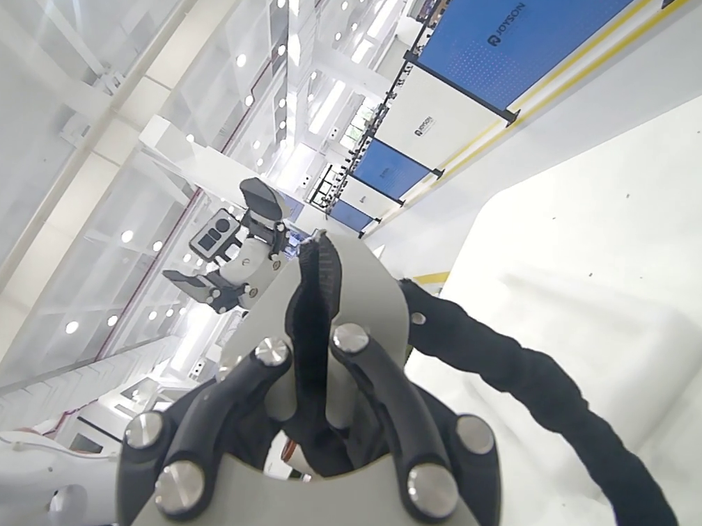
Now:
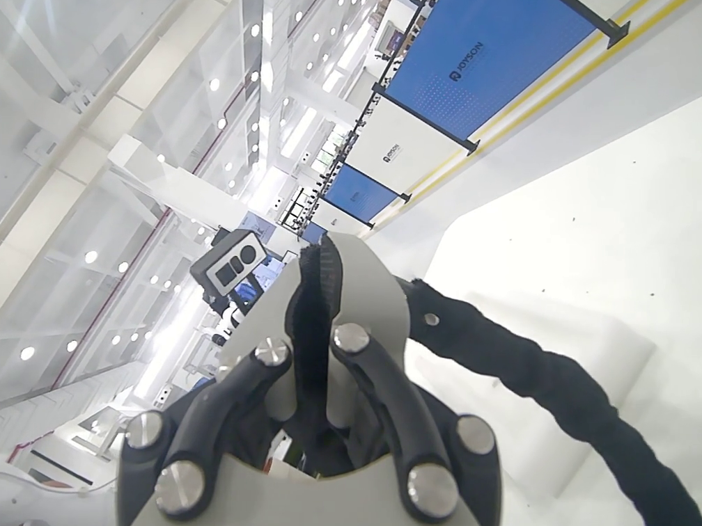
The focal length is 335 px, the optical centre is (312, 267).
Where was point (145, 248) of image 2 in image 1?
[178, 227]
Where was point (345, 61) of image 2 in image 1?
[375, 29]
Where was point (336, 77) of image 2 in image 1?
[366, 47]
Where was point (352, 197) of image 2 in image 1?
[381, 174]
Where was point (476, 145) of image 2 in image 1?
[515, 115]
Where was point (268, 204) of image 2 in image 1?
[296, 182]
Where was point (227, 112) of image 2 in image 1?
[254, 88]
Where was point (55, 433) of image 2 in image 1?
[99, 401]
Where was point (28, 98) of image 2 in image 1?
[61, 82]
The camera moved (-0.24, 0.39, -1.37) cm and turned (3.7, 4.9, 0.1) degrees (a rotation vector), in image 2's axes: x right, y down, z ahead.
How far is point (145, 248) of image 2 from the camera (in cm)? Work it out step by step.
Same point in image 1: (178, 227)
Lens distortion: small
Without the rotation = (178, 227) rotated by (-3.7, -4.9, -0.1) degrees = (144, 248)
Shift in x = 144 - 145 = -1 px, too small to triangulate
Estimated depth: about 630.8 cm
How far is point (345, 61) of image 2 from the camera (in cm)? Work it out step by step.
Same point in image 1: (375, 29)
Lens distortion: too large to triangulate
Estimated depth: about 684.5 cm
